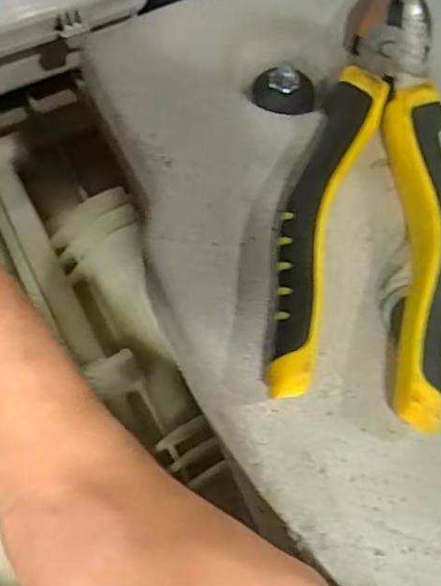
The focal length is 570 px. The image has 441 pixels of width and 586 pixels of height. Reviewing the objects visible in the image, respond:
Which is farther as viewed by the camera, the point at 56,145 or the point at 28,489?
the point at 56,145

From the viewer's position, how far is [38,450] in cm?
15.0

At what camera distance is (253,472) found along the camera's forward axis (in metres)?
0.19

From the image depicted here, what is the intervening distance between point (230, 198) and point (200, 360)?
0.06m

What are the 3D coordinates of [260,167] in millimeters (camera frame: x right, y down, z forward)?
(16, -49, 221)

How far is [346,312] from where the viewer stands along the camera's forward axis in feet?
0.66

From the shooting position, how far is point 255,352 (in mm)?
195

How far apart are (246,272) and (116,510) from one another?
0.10m

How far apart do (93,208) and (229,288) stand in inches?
3.64

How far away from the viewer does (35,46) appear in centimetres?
28.2

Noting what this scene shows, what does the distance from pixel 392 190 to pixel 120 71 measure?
0.12 m

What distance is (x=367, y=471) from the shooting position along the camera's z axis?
0.18 meters

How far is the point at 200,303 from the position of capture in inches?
7.99

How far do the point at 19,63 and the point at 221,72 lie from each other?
0.411 ft

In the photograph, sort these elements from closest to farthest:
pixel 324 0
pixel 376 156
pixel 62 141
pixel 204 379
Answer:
pixel 204 379 → pixel 376 156 → pixel 324 0 → pixel 62 141

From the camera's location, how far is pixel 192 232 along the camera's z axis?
20.9 centimetres

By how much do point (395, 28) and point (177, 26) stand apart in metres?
0.09

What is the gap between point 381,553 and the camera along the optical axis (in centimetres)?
17.4

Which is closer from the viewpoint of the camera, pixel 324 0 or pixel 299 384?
pixel 299 384

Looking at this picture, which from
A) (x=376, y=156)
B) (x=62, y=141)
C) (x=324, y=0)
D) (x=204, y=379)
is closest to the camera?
(x=204, y=379)

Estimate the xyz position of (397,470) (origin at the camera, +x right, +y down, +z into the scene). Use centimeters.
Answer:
(5.6, 5.6, 18.3)

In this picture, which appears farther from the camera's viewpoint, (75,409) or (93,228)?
(93,228)

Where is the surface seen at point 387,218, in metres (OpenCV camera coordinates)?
(0.063, -0.028, 0.214)
